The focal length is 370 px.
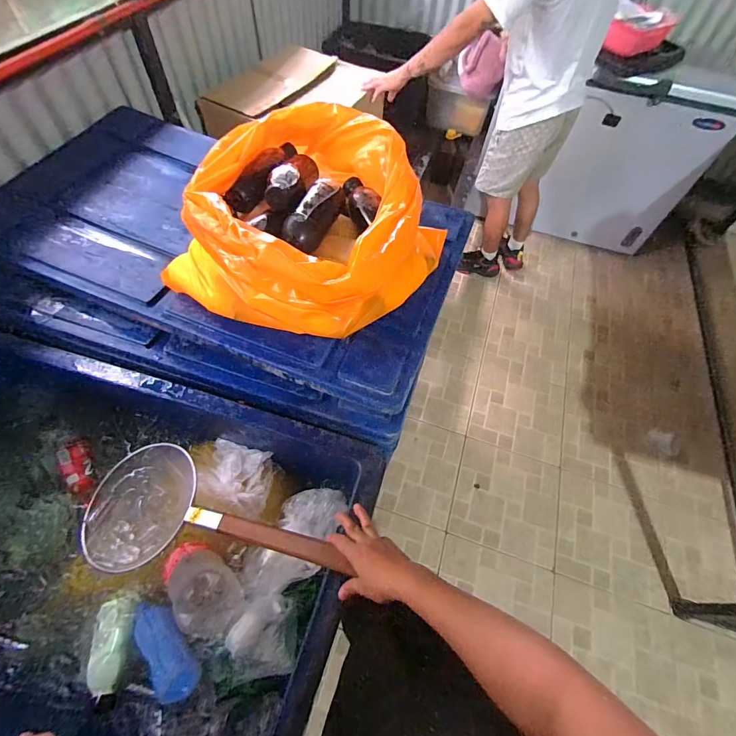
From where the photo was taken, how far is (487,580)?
127.7 centimetres

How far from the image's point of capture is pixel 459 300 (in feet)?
6.247

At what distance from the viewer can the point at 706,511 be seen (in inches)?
56.09

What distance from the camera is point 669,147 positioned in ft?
5.436

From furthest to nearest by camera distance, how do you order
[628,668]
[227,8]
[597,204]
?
[597,204], [227,8], [628,668]

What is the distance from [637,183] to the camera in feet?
5.892

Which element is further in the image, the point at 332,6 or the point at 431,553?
the point at 332,6

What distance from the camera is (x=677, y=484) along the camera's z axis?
4.842 feet

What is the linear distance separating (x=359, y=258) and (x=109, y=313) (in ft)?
1.988

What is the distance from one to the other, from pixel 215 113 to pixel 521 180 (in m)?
1.173

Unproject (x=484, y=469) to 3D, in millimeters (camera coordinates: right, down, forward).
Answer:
(464, 403, 1485)

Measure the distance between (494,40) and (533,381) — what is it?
5.439 ft

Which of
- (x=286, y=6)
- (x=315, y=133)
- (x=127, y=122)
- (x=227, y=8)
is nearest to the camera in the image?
(x=315, y=133)

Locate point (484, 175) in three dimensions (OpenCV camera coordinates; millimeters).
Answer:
(486, -799, 1567)

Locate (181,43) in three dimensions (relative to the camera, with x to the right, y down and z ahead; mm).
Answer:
(-613, -1067, 1237)

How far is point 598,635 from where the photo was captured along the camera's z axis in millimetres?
1213

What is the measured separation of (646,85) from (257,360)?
75.90 inches

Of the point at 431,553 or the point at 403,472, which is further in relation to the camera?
the point at 403,472

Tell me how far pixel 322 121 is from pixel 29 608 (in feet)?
3.483

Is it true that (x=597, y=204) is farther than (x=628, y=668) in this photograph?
Yes

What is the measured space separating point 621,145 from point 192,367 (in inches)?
80.71

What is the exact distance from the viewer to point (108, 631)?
664mm

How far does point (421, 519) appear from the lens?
4.452 ft
